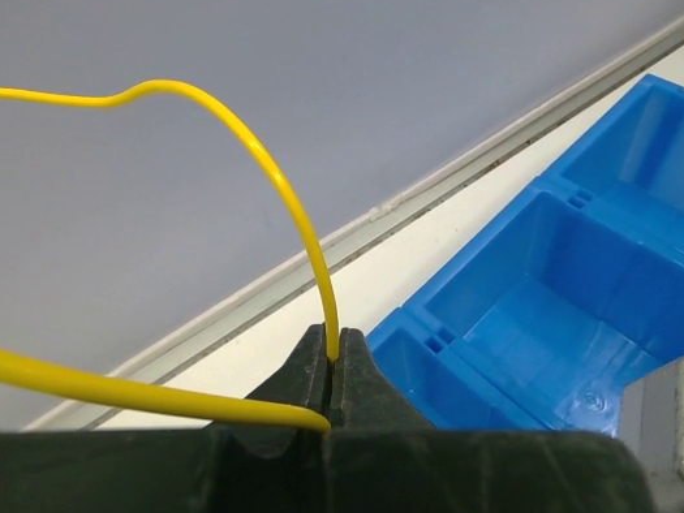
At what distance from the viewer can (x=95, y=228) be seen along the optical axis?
37.6 cm

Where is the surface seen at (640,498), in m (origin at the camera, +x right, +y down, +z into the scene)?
(0.019, 0.015, 0.031)

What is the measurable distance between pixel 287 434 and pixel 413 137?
46.6 centimetres

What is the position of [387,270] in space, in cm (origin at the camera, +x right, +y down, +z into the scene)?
(4.4, 1.4, 49.4)

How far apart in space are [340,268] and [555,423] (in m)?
0.270

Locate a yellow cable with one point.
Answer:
(285,193)

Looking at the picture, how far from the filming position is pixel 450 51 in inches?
18.07

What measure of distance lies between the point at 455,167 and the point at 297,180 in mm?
198

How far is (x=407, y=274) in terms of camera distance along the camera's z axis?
19.21 inches

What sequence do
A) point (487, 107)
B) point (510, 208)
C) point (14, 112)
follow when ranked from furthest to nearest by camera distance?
point (487, 107) > point (510, 208) > point (14, 112)

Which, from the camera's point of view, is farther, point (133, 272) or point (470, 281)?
point (133, 272)

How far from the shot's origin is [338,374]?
104mm

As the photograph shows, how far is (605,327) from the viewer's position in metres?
0.416

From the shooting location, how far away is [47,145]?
31.9 cm

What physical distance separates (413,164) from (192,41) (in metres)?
0.273

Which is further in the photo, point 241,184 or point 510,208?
point 241,184

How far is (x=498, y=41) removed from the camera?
1.591ft

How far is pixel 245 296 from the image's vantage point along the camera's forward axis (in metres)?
0.509
